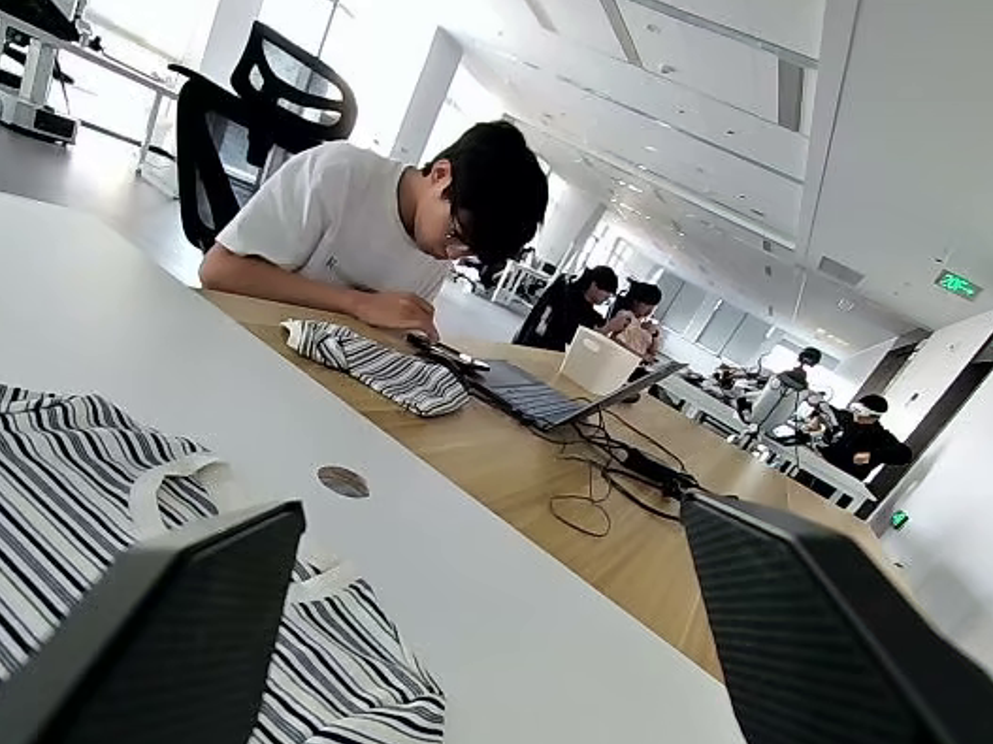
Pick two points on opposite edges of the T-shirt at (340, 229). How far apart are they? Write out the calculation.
Physical size ≈ 22.2 cm
Opposite edges: (323, 281), (368, 151)
Size in pixels = √((368 - 323)² + (281 - 151)²) = 138 px
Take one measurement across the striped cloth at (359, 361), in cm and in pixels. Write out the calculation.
Physical size ≈ 24.0 cm
Opposite edges: (287, 332), (464, 404)
Size in pixels = √((464 - 287)² + (404 - 332)²) = 191 px
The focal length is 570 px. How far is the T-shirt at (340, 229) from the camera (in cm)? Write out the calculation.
Depth = focal length × physical size / size in pixels = 570 × 22.2 / 138 = 91.7 cm
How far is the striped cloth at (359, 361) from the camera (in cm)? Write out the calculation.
Depth = focal length × physical size / size in pixels = 570 × 24.0 / 191 = 71.6 cm
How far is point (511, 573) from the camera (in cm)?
45.6
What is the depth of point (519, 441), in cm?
79.6
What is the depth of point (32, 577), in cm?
26.2
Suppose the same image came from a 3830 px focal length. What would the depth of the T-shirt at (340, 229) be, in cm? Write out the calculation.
Depth = focal length × physical size / size in pixels = 3830 × 22.2 / 138 = 616.1 cm
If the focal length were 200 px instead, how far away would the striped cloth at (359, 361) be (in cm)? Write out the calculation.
Depth = focal length × physical size / size in pixels = 200 × 24.0 / 191 = 25.1 cm
